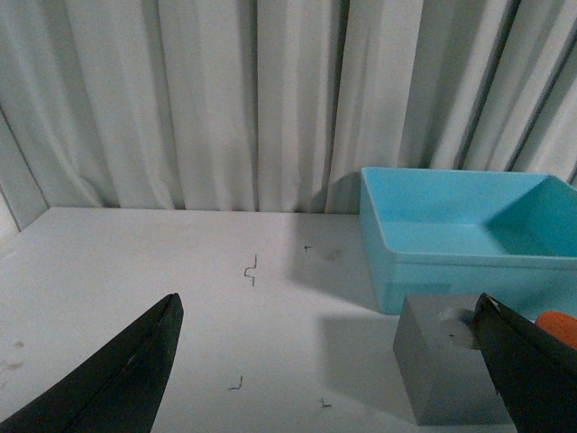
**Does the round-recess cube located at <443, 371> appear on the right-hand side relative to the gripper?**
Yes.

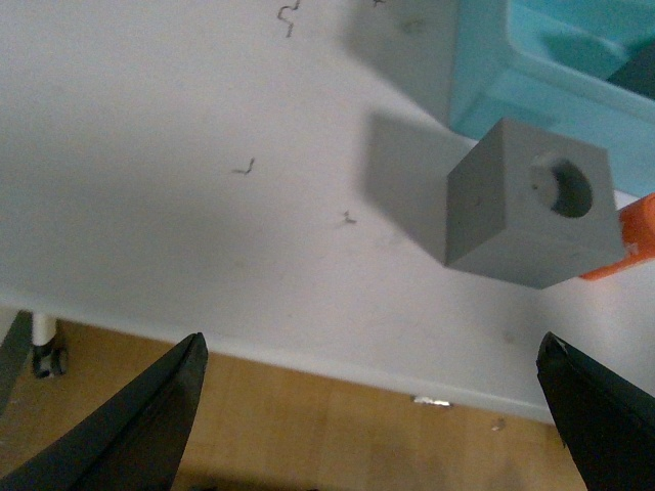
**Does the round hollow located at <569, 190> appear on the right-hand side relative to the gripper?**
Yes.

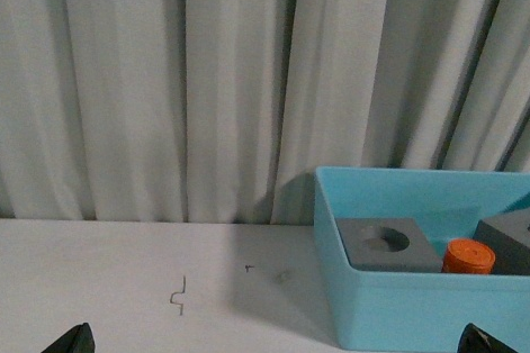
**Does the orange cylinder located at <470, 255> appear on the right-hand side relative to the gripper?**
Yes.

